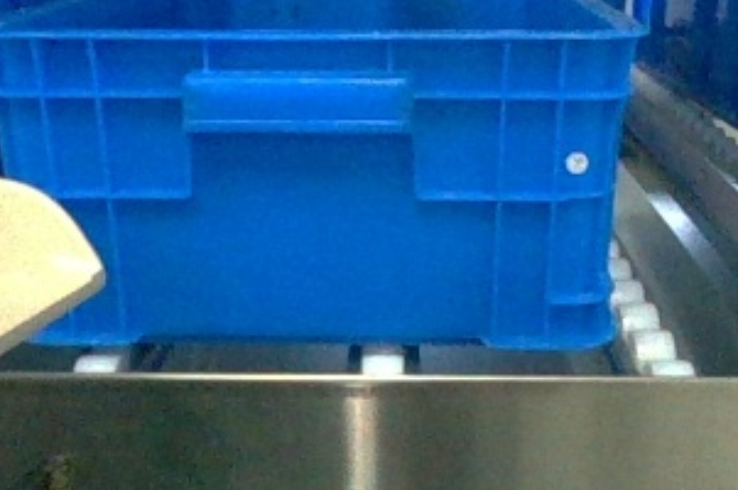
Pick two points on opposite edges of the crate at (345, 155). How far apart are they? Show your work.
Physical span ≈ 29.4 cm
Endpoints: (3, 155), (616, 155)
Span in pixels = 616 - 3 = 613 px
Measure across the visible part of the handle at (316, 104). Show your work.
Physical span ≈ 10.2 cm
Endpoints: (185, 104), (410, 104)
Span in pixels = 410 - 185 = 225 px
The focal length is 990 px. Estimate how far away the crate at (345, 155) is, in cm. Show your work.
Distance from the camera = focal length · physical span / span in pixels = 990 · 29.4 / 613 = 47.5 cm
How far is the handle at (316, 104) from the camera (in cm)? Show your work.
Distance from the camera = focal length · physical span / span in pixels = 990 · 10.2 / 225 = 44.9 cm
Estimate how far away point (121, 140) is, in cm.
46.5
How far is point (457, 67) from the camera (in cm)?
44.8
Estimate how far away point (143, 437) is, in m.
0.453
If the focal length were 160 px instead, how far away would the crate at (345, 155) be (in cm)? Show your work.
Distance from the camera = focal length · physical span / span in pixels = 160 · 29.4 / 613 = 7.7 cm
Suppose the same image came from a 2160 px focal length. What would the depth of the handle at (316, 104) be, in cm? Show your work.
Distance from the camera = focal length · physical span / span in pixels = 2160 · 10.2 / 225 = 97.9 cm
